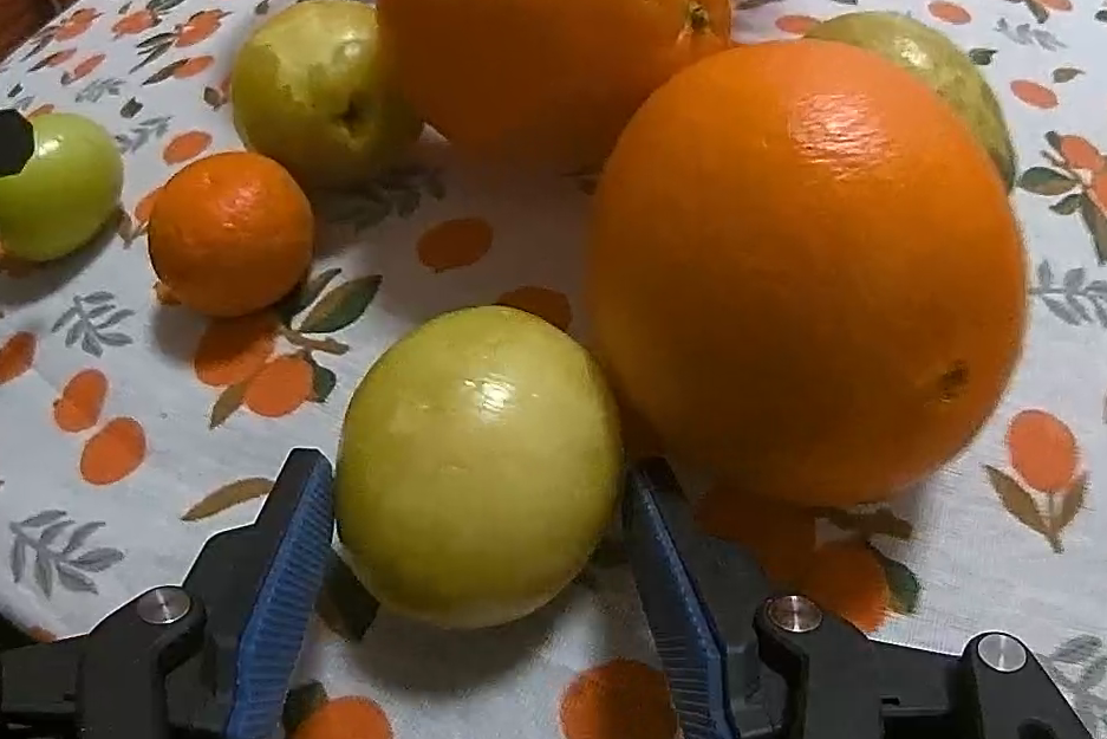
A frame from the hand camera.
- Once the picture is given a quarter turn to the right, is the yellow-green fruit at (480, 439) positioned lower or higher than the big orange at (807, 295)?
- higher
- Should the photographer's focus distance for the small orange at (230, 226) be set farther or nearer compared with that for the yellow-green fruit at (480, 439)?
- farther
- Scanning this photo from bottom to top, which of the big orange at (807, 295) or the yellow-green fruit at (480, 439) do you reach last?
- the big orange
- If the arm carries something sideways from the small orange at (230, 226) to the yellow-green fruit at (480, 439), which direction does it move across the picture, right or left?
- right
- A robot reported the yellow-green fruit at (480, 439) as the less distant object compared with the small orange at (230, 226). Was that report accurate?
- yes
- Working up from the photo's lower edge, would the yellow-green fruit at (480, 439) be met sooner than the big orange at (807, 295)?
- yes
